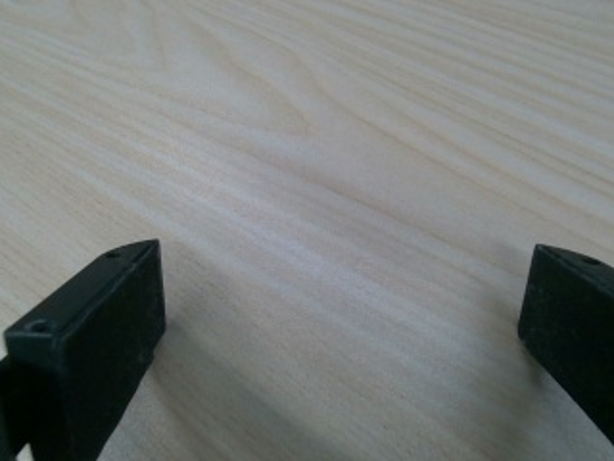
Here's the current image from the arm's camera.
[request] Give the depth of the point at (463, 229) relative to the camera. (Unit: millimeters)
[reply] Approximately 115 millimeters.
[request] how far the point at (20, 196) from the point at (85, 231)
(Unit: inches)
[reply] The distance is about 1 inch.
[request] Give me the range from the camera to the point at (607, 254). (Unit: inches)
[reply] Approximately 4 inches.
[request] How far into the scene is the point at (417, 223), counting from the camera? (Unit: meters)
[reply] Around 0.12 meters.
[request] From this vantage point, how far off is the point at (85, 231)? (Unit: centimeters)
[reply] About 11 centimeters from the camera.
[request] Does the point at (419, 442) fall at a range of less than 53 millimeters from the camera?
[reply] No
